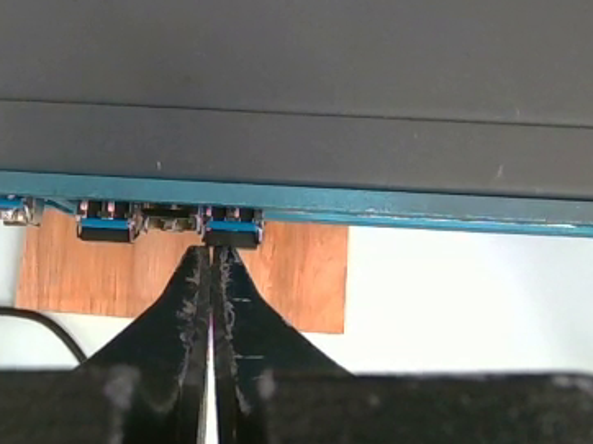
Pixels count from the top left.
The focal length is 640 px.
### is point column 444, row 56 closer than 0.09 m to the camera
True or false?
false

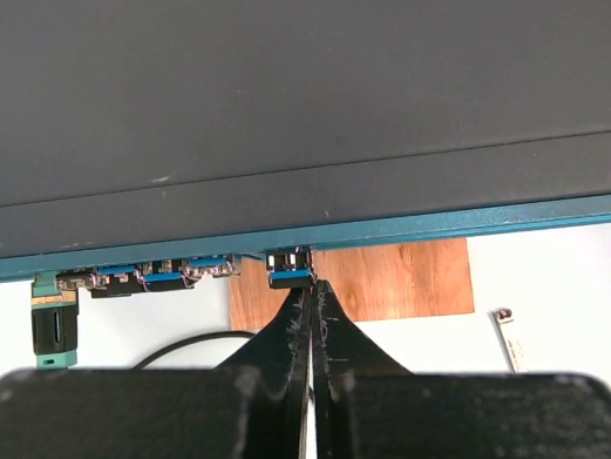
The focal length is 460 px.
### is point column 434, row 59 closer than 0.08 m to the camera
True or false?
false

